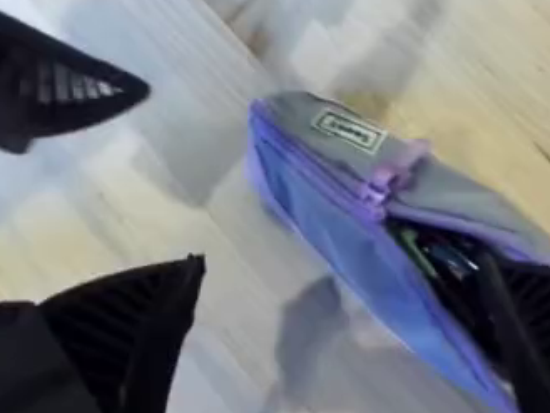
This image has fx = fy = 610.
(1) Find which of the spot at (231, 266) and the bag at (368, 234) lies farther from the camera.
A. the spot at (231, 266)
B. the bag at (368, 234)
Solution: A
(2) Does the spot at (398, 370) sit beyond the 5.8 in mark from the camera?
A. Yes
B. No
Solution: A
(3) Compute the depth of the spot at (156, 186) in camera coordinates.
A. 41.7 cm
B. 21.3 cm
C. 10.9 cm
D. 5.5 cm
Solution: A
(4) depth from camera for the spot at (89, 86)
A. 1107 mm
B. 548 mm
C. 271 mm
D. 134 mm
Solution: C
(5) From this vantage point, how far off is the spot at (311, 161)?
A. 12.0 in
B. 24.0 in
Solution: A
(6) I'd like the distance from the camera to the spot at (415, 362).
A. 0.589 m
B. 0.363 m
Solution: B
